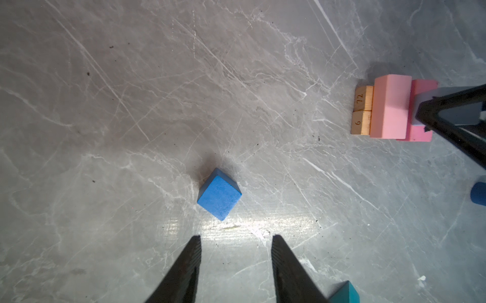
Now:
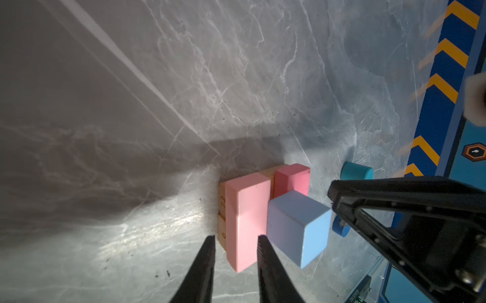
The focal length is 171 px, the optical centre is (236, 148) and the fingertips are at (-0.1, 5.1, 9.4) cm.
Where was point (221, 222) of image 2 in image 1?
[357, 114]
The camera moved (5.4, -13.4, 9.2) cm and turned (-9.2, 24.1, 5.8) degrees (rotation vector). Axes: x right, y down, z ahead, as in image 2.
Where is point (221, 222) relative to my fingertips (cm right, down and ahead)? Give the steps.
Match in image 1: (357, 114)
Lens distortion: small
With the camera's turn undone = (357, 114) rotated by (9.2, -24.1, -5.8) degrees = (268, 85)
Shift in y = 85 − 222 = -137 px
Pixels from centre = 85 − 148 = -63 px
Depth = (focal length × move down − pixels from centre × move ahead) ÷ shift = (171 × (-13.4) − (-63) × 9.2) ÷ (-137) = (-2291.4 − (-579.6)) ÷ (-137) = -1711.8 ÷ (-137) = 12.5 cm
Right of the camera ≈ -1.1 cm
Down from the camera ≈ 5.0 cm
From the fingertips = (right, down, depth) − fingertips = (-1.1, 5.0, 12.5) − (-0.1, 5.1, 9.4) = (-1.0, -0.1, 3.1) cm
If I closed now, would that point be between the fingertips? no
